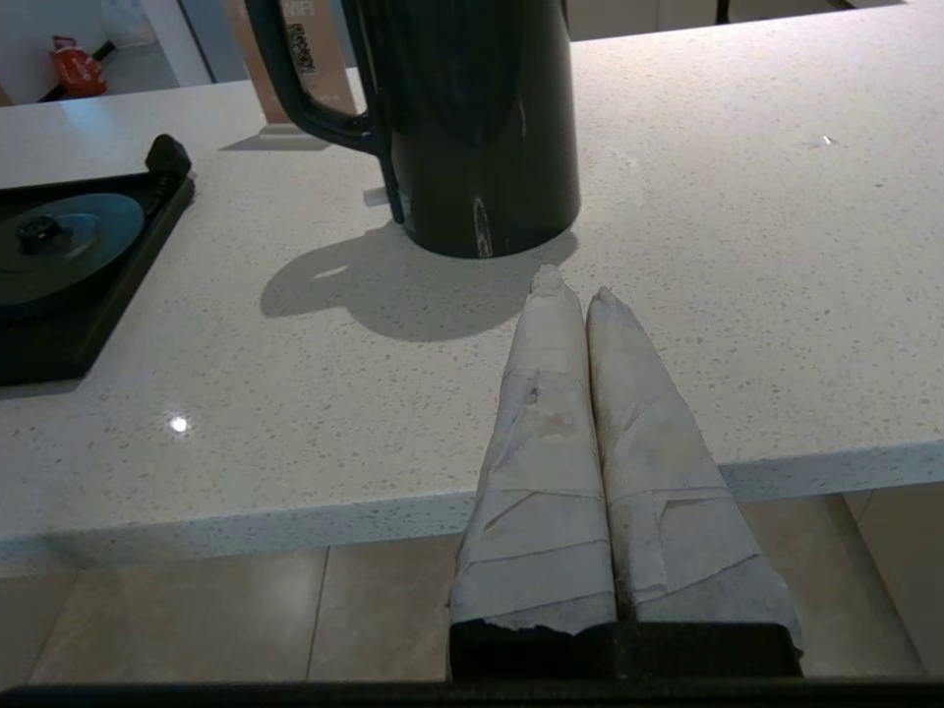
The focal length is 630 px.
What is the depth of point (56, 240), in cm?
46.4
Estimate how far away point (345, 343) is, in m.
0.396
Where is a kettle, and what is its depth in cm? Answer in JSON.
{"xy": [477, 118], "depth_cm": 38.1}
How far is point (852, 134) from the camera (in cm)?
52.0
